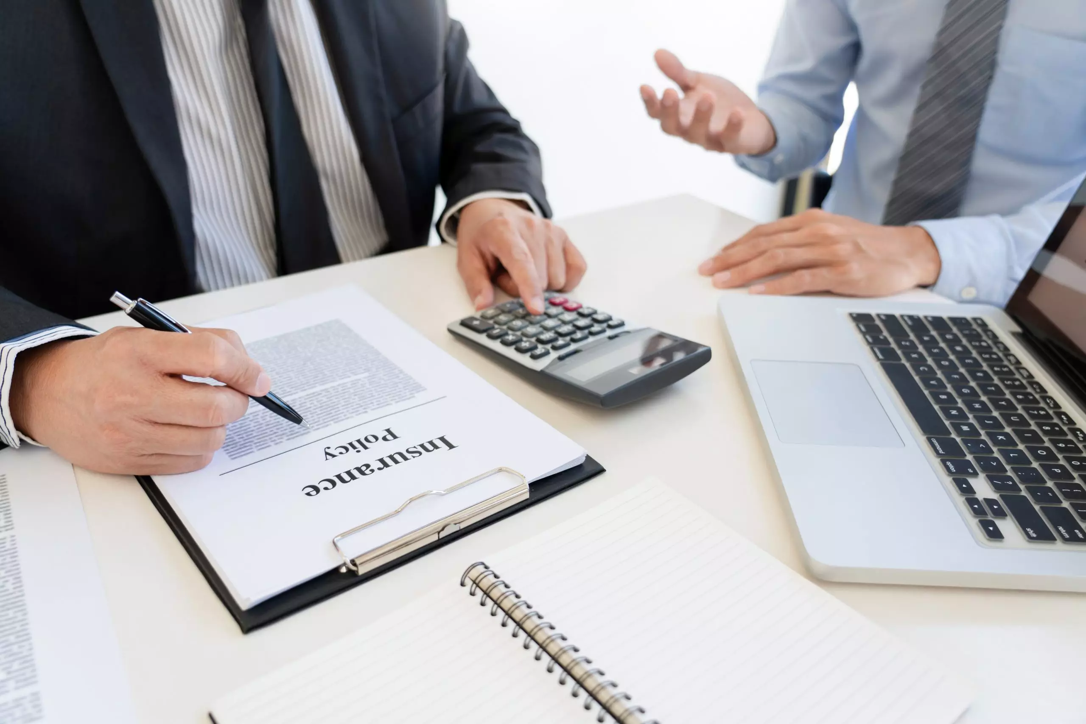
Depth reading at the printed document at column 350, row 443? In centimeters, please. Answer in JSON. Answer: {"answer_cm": 51.7}
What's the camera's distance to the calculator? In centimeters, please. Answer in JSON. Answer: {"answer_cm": 61.3}
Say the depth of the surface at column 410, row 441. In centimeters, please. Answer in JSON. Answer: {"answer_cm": 51.9}
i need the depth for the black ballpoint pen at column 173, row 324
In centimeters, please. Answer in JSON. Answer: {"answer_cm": 51.6}
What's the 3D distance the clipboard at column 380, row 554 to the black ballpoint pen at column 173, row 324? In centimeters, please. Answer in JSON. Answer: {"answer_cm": 18.7}
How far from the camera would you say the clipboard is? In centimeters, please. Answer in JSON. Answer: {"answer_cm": 44.8}
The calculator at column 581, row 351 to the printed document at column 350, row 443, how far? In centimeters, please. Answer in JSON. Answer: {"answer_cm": 17.5}
